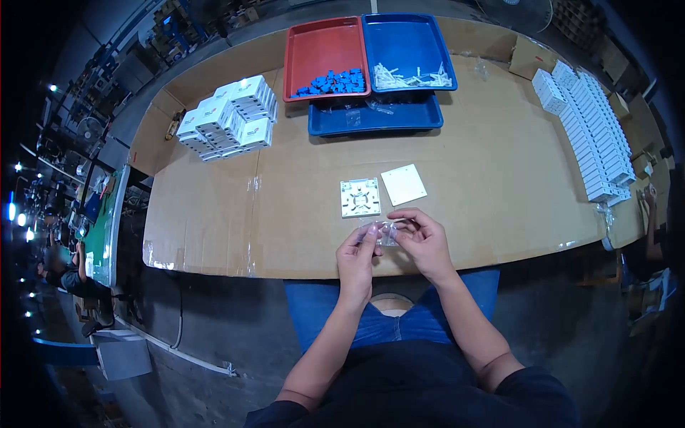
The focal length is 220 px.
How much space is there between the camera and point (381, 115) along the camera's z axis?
0.550 metres

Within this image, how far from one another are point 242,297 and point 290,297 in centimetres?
89.6

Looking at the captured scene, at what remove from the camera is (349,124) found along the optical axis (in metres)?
0.560

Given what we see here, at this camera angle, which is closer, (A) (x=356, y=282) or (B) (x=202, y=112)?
(A) (x=356, y=282)

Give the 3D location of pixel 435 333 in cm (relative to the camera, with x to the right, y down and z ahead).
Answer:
(19.0, 25.0, 40.9)

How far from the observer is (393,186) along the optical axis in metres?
0.503

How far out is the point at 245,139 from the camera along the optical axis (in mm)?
561

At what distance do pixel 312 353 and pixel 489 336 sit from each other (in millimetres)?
338

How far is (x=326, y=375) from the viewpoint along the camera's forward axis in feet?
1.121

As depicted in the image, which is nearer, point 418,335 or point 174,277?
point 418,335

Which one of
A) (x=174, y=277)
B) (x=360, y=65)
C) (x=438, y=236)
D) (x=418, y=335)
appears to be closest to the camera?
(x=438, y=236)

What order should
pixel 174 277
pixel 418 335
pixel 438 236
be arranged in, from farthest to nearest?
pixel 174 277, pixel 418 335, pixel 438 236

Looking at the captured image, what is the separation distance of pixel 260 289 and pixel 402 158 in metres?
1.084

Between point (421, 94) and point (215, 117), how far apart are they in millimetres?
580

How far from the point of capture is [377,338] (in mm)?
430

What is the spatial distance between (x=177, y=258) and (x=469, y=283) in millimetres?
849

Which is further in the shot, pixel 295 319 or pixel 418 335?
pixel 295 319

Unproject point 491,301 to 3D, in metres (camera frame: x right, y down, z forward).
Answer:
(0.369, 0.209, 0.450)

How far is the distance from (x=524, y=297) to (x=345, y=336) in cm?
135.0

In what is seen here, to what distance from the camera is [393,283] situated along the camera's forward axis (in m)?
1.173

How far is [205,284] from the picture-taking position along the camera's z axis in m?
1.264

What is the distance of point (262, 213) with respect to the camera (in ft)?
1.775

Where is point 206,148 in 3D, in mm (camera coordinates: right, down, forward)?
(-439, -223, 553)
